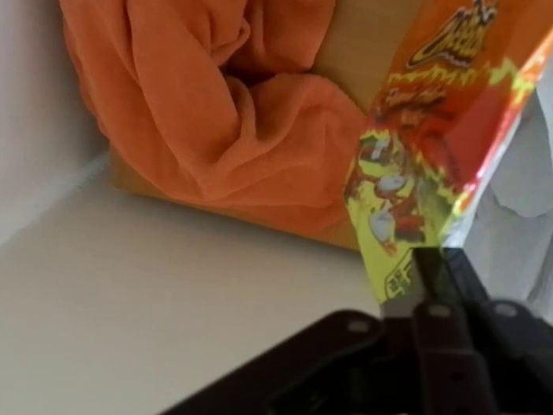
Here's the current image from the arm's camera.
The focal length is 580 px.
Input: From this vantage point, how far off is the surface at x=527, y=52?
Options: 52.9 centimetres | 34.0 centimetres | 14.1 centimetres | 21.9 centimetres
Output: 14.1 centimetres
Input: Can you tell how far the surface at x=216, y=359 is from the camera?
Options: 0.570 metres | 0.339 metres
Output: 0.570 metres
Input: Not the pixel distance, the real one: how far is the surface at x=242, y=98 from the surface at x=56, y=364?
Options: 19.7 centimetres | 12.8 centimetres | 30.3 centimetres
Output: 30.3 centimetres
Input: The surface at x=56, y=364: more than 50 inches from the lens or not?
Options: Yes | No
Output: No
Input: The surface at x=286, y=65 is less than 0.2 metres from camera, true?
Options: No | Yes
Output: No
